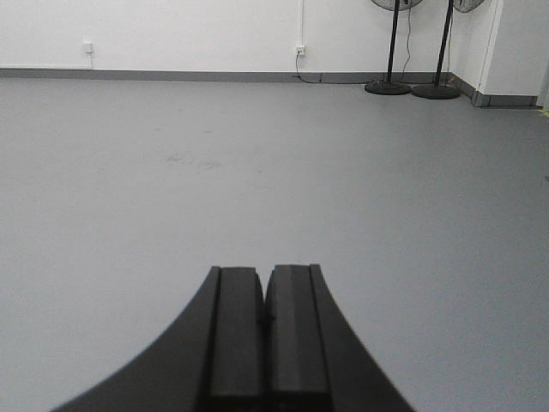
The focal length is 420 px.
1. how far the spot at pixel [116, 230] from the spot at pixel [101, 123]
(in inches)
roughly 59.1 inches
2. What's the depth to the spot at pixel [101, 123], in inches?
Close to 118.1 inches.
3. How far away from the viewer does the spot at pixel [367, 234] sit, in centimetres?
Looks like 168.6 centimetres.
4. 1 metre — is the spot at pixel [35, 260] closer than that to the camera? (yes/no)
No.
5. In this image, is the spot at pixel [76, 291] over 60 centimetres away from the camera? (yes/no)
Yes.
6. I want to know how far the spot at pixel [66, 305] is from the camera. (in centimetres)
Around 136.4 centimetres.
